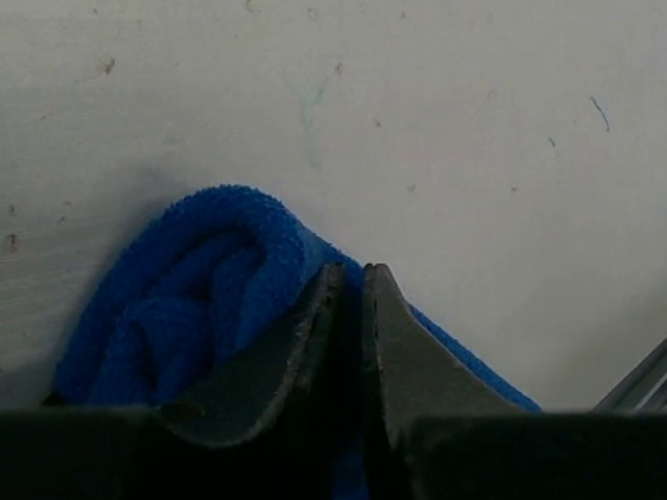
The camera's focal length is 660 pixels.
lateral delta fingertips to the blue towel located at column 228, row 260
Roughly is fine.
2 cm to the left
